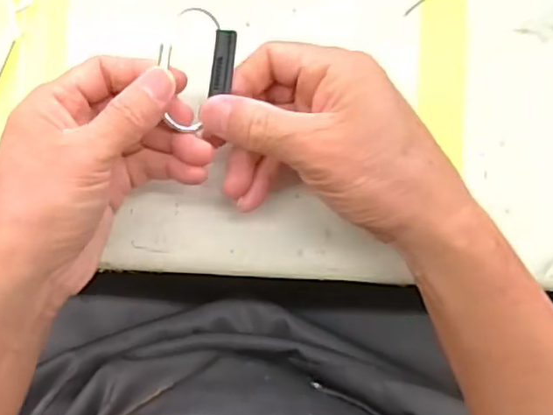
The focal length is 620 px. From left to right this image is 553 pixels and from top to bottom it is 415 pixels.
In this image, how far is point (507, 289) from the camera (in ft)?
0.918

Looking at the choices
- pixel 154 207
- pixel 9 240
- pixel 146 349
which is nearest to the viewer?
pixel 9 240

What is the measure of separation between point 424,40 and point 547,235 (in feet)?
0.391

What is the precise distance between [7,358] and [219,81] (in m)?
0.160

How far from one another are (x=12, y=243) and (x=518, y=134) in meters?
0.260

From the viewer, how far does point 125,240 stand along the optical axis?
33.4cm

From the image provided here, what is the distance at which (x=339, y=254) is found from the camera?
0.341m

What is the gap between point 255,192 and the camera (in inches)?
12.30

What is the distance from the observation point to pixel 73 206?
0.246 meters

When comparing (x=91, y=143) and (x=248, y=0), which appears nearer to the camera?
(x=91, y=143)

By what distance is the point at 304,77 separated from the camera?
0.956ft

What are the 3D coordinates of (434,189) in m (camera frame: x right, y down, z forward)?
(0.065, -0.008, 0.277)

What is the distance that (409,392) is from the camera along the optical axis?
404 millimetres

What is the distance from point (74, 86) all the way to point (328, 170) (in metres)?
0.123

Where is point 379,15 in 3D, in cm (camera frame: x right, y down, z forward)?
(5.4, -10.4, 34.5)

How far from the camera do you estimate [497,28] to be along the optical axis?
1.147ft

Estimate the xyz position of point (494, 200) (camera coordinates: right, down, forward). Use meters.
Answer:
(0.111, -0.004, 0.348)

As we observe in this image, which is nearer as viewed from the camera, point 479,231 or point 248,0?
point 479,231

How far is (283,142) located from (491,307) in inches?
4.34

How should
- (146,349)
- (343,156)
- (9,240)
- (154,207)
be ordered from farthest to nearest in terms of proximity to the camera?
(146,349)
(154,207)
(343,156)
(9,240)

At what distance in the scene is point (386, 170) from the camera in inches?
10.80

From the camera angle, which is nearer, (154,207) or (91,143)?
(91,143)
